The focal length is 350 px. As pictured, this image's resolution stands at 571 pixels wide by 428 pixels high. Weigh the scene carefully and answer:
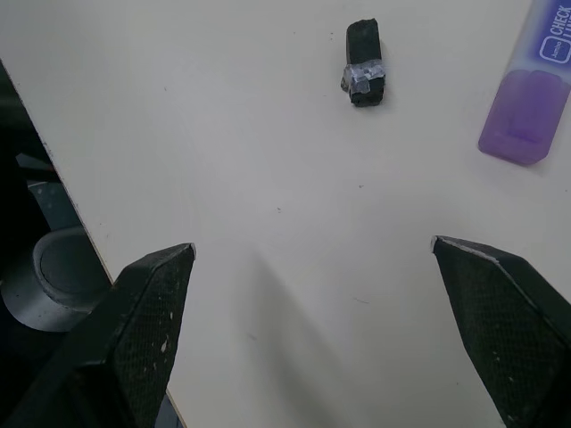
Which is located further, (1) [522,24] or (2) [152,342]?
(1) [522,24]

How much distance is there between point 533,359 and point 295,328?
0.330 feet

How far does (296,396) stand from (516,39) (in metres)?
0.197

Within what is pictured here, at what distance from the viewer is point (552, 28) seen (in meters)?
0.153

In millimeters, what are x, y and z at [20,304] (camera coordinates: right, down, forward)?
(-190, 66, 255)

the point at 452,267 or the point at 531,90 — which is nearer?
the point at 452,267

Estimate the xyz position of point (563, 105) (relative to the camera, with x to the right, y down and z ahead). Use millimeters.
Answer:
(121, -46, 148)

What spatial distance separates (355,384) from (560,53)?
0.546ft

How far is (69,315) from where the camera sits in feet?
0.870

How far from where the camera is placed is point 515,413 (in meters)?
0.067

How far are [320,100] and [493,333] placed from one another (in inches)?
5.26

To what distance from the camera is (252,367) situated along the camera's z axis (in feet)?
0.494

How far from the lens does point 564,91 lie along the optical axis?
0.485ft

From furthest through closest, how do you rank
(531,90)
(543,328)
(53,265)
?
(53,265), (531,90), (543,328)

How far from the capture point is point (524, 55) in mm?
153

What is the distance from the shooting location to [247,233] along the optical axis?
0.535 feet

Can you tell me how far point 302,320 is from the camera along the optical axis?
0.501 feet

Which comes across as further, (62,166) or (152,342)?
(62,166)

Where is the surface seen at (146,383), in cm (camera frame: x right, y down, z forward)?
(-2.6, 3.3, 6.7)

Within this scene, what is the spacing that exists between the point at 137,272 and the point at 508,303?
2.96 inches

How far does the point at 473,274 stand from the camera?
0.081m

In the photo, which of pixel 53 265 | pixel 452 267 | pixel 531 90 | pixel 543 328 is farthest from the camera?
pixel 53 265

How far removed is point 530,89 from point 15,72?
10.52 inches
